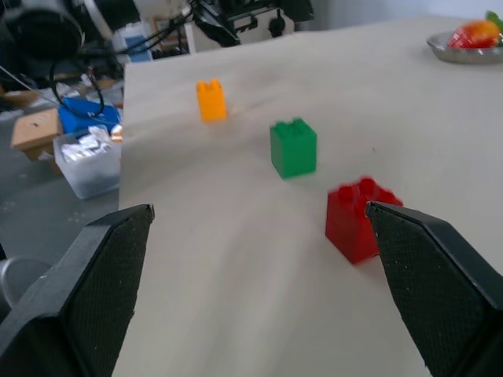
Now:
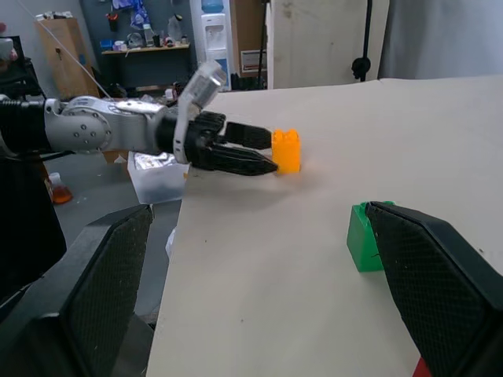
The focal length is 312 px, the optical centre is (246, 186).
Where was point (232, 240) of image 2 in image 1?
[173, 181]
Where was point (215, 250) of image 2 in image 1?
[159, 191]
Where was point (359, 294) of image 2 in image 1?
[286, 197]
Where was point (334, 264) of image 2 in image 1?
[264, 181]
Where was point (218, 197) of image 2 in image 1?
[154, 150]
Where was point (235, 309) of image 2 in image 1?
[184, 228]
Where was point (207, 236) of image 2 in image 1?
[150, 182]
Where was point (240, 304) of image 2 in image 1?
[188, 224]
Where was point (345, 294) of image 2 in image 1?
[275, 200]
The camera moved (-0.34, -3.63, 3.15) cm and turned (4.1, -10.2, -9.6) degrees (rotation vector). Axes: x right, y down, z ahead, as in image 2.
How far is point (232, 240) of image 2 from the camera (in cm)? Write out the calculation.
Match in image 1: (173, 181)
Lens distortion: small
With the camera's turn undone = (173, 181) rotated by (-4.1, 10.2, 9.6) degrees = (230, 196)
Parallax in y = 196 − 240 = -44 px
Pixels from centre = 196 − 186 = 10 px
Depth = (focal length × move down − pixels from centre × move ahead) ÷ parallax = (312 × (-3.63) − 10 × 3.15) ÷ (-44) = (-1132.56 − 31.5) ÷ (-44) = -1164.06 ÷ (-44) = 26.5 cm
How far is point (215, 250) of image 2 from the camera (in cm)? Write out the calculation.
Match in image 1: (159, 191)
Lens distortion: small
With the camera's turn undone = (159, 191) rotated by (-4.1, 10.2, 9.6) degrees = (215, 203)
Parallax in y = 203 − 250 = -47 px
Pixels from centre = 203 − 186 = 17 px
Depth = (focal length × move down − pixels from centre × move ahead) ÷ parallax = (312 × (-3.63) − 17 × 3.15) ÷ (-47) = (-1132.56 − 53.55) ÷ (-47) = -1186.11 ÷ (-47) = 25.2 cm
